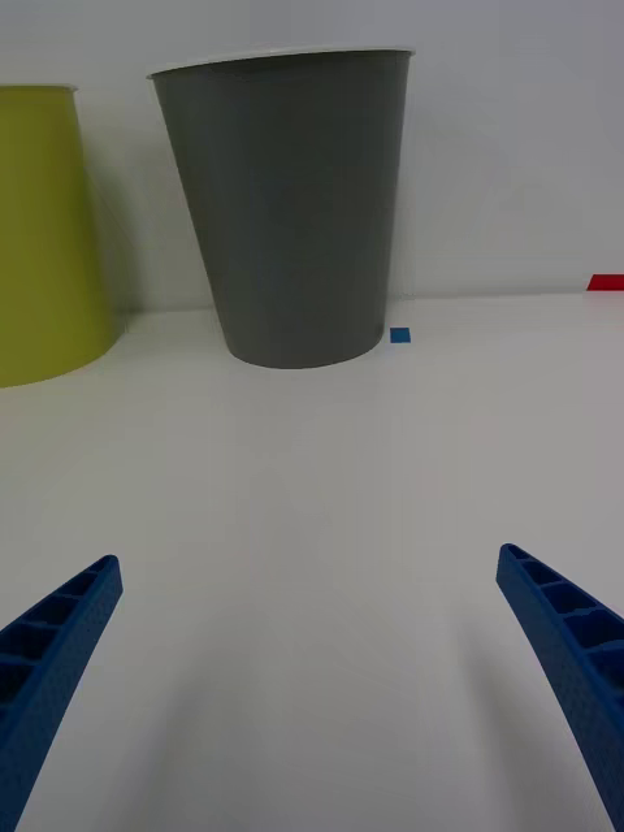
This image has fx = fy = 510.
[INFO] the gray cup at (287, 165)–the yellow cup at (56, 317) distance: 24.5 cm.
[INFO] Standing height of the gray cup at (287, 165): 22.1 cm.
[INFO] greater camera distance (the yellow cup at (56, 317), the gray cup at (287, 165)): The yellow cup.
